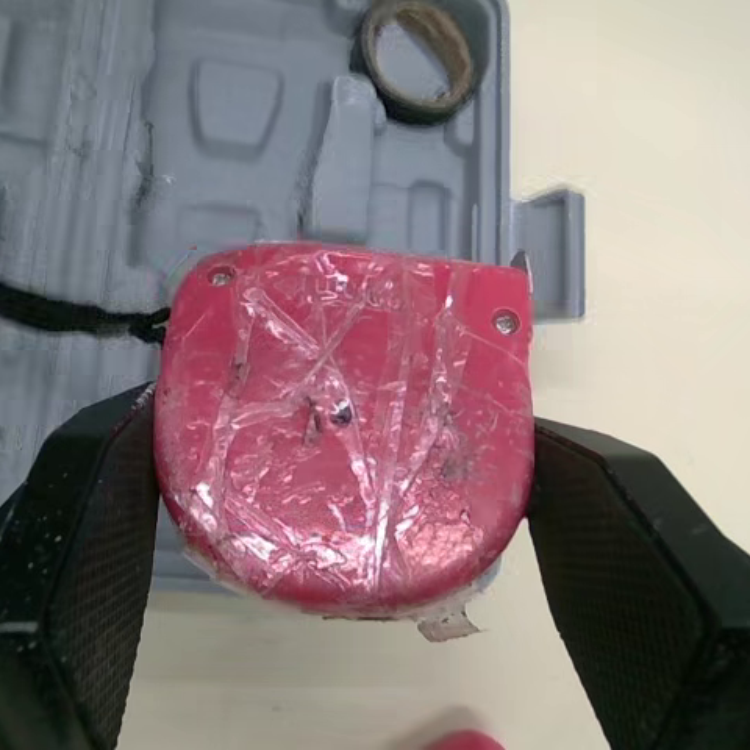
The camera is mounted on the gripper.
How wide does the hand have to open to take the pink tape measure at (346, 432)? 5.6 cm.
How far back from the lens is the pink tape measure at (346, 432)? 8.9 cm.
